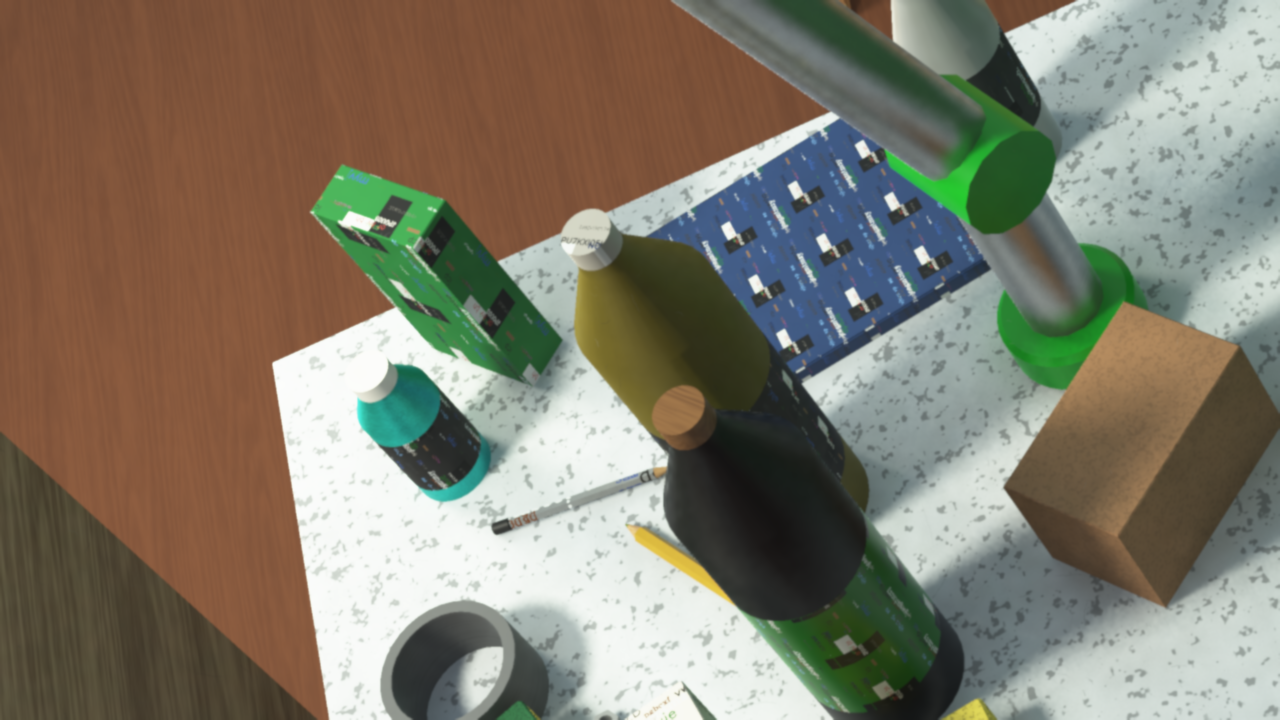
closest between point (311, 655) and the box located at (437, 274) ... the box located at (437, 274)
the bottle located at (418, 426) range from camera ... 2.34 metres
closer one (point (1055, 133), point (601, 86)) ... point (1055, 133)
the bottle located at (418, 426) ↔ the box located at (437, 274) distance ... 0.10 metres
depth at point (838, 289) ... 2.35 metres
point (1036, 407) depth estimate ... 2.25 metres
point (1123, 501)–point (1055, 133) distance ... 0.33 metres
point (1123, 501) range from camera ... 2.09 metres
